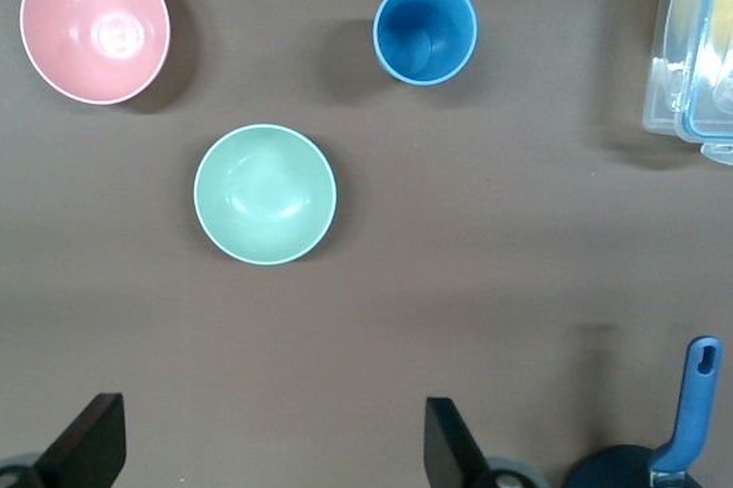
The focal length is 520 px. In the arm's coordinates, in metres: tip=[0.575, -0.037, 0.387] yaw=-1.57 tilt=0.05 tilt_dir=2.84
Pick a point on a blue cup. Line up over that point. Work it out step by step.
Blue cup: pixel (426, 25)
Spot straight below the gripper: (304, 220)
Gap right in the image ~ 0.117 m
Gap up in the image ~ 0.186 m
Image right, in the arm's axes = (cos(yaw), sin(yaw)) = (cos(-1.57), sin(-1.57)) = (0.001, -1.000)
Image up, in the arm's axes = (-sin(yaw), cos(yaw)) = (1.000, 0.001)
Move = gap right * image right + gap up * image up = 0.117 * (0.001, -1.000) + 0.186 * (1.000, 0.001) = (0.186, -0.117) m
Goal = tip + move = (0.575, -0.037) + (0.186, -0.117) = (0.761, -0.154) m
Distance to move = sqrt(0.186**2 + (-0.117)**2) = 0.220 m
Lined up before moving (within 0.02 m)? 0.220 >= 0.02, so no
